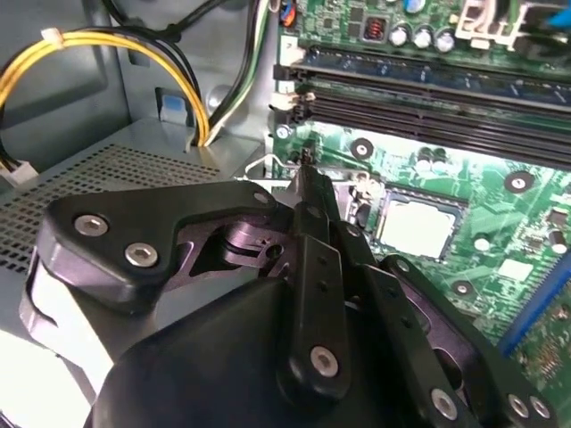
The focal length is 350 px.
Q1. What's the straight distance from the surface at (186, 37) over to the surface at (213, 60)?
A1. About 1.9 centimeters apart.

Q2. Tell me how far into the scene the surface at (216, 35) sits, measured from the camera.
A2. 18.7 centimeters.

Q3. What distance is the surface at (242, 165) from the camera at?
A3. Its depth is about 19.1 centimeters.

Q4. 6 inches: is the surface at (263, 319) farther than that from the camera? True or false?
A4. false

